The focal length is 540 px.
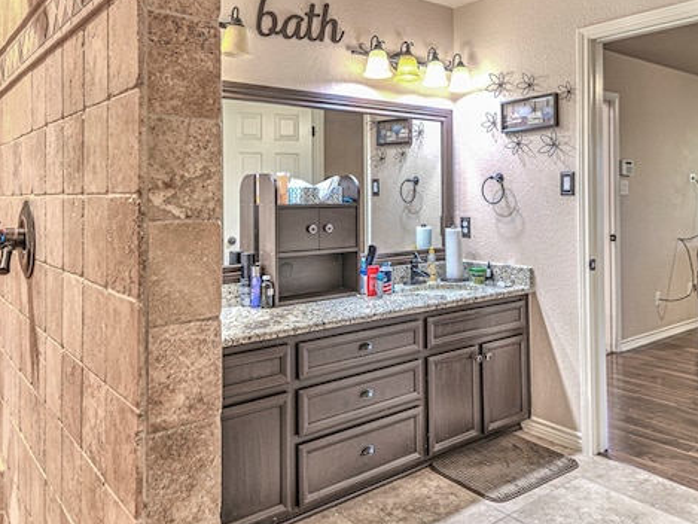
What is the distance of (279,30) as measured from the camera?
8.76 ft

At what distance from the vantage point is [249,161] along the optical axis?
8.58ft

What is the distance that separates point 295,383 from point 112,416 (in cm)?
137

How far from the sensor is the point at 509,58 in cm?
323

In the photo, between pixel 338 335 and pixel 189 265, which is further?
pixel 338 335

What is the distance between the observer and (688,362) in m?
4.54

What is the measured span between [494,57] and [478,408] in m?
2.05

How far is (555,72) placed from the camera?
3028 millimetres

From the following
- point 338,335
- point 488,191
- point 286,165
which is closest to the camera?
point 338,335

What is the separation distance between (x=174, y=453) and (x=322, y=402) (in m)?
1.50

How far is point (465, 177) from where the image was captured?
349 cm

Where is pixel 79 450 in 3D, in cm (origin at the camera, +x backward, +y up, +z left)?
(-99, -35, 51)

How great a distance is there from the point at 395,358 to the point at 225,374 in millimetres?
860

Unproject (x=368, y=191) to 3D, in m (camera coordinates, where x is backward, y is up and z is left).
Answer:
(-3.13, 0.41, -0.11)

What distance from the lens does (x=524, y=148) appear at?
3.17 metres

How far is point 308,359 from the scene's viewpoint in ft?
7.26

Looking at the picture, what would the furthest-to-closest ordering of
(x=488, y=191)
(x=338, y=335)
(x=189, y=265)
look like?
(x=488, y=191) → (x=338, y=335) → (x=189, y=265)

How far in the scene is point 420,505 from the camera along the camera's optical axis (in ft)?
7.89

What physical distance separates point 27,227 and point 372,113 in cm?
217

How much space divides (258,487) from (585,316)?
1929mm

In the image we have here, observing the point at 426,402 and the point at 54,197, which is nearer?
the point at 54,197

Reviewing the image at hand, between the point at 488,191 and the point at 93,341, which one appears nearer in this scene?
the point at 93,341

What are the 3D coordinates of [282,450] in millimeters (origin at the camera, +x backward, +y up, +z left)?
(-2143, -748, 268)
